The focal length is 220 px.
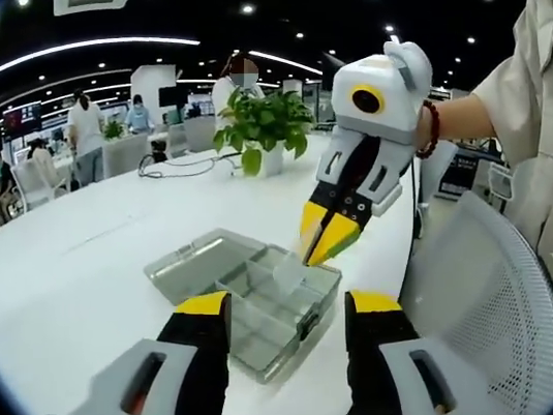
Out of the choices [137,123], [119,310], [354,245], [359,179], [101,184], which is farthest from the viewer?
[137,123]

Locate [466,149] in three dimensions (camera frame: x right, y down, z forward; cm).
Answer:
(231.3, -68.1, 183.4)

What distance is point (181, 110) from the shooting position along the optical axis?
343.1 centimetres

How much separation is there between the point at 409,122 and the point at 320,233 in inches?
4.46

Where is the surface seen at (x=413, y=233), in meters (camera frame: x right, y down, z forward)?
(0.306, 0.061, 0.417)

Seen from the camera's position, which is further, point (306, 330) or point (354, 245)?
point (354, 245)

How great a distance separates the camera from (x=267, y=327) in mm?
233

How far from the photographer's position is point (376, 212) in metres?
0.156

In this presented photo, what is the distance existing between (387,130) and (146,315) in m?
0.349

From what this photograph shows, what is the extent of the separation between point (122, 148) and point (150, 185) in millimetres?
1124

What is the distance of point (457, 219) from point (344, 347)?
9.37 inches

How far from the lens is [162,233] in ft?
1.388

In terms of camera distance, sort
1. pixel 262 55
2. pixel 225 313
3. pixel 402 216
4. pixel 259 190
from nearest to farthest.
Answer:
pixel 225 313 → pixel 402 216 → pixel 259 190 → pixel 262 55

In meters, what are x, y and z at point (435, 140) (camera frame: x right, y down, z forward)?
(0.178, -0.074, 0.188)

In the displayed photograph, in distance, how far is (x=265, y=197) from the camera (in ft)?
1.977

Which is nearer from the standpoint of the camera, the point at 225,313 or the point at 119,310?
the point at 225,313

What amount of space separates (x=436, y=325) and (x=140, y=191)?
831mm

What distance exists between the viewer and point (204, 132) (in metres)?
2.223

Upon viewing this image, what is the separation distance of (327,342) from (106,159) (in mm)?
1758

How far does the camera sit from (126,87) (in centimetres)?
418.2

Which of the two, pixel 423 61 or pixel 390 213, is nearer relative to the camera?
pixel 423 61

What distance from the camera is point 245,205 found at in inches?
21.81

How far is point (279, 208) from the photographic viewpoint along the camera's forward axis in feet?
1.746
